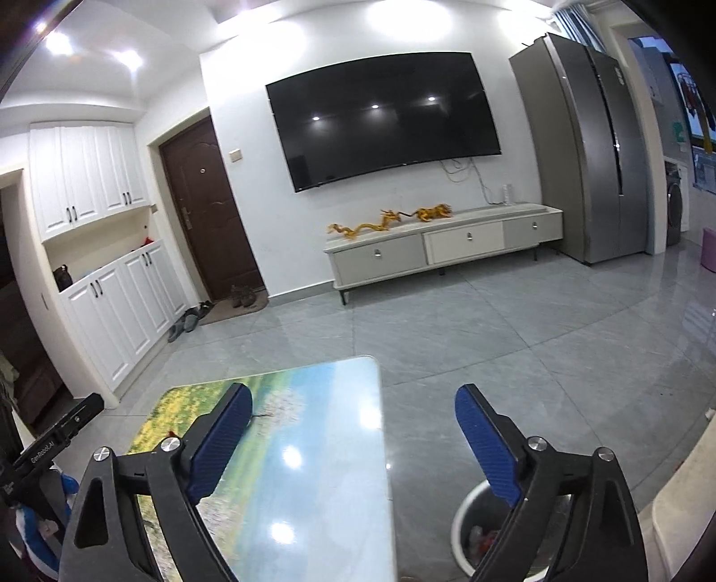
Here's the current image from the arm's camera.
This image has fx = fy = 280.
What distance is pixel <357, 341> from the camera at, in feet? Just the number.

5

camera to pixel <463, 337> distance pls
In feet, please. Just the number.

4

how far is it pixel <346, 370> to pixel <309, 291>
In feet, please. Just the number.

6

